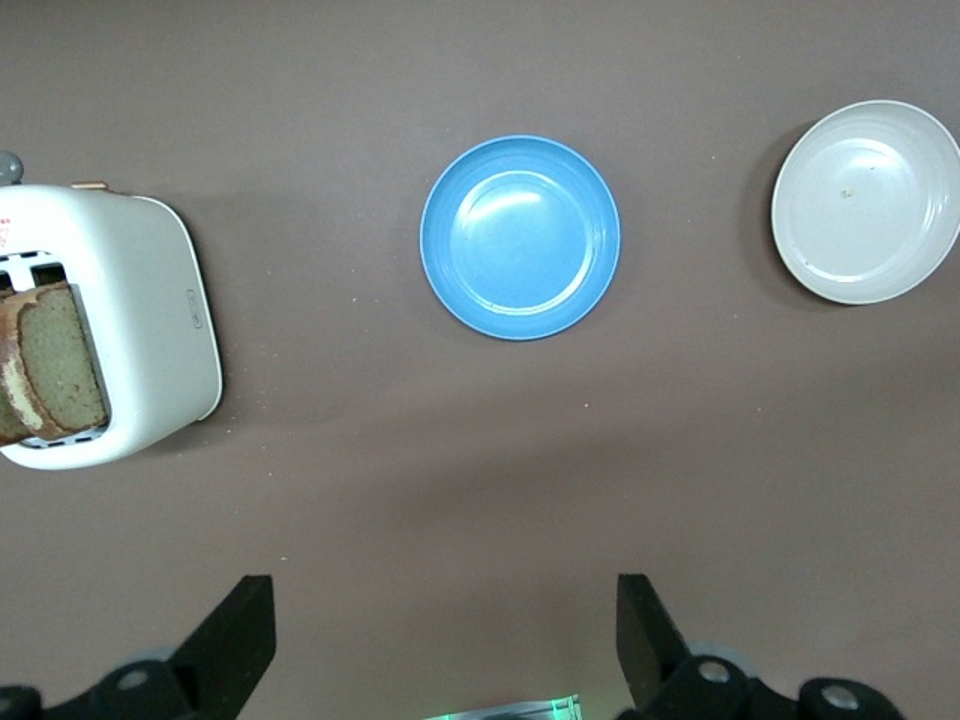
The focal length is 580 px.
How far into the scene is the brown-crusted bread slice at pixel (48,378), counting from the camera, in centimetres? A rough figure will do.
40 centimetres

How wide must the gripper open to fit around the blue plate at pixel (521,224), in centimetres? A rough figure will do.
20 centimetres

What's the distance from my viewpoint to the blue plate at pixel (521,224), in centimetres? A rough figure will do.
59 centimetres

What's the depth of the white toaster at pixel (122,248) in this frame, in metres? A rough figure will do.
0.46 metres

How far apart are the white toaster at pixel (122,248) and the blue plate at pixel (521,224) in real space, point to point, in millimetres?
354 millimetres

